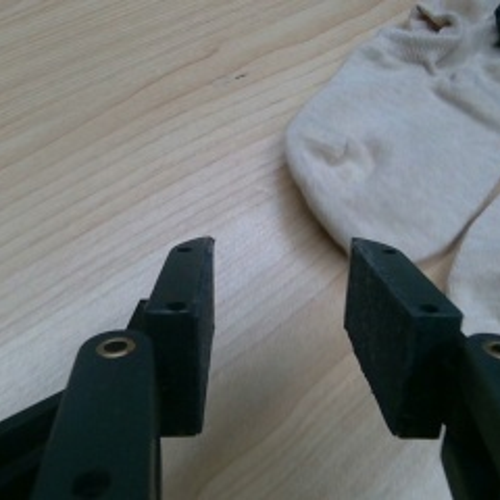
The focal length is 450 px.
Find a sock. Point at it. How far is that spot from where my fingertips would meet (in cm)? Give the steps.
Where the fingertips would meet: at (276, 280), depth ≈ 11.4 cm
Sock: at (411, 134), depth ≈ 18.2 cm
Ahead = object depth − fingertip depth = 18.2 − 11.4 = 6.8 cm
Right of the fingertips ≈ 6.1 cm
Down from the fingertips ≈ -5.4 cm
Total distance = √(ahead² + right² + down²) = √(6.8² + 6.1² + (-5.4)²) = 10.6 cm
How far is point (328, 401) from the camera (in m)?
0.131
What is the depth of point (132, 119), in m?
0.183
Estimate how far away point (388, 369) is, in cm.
8.1
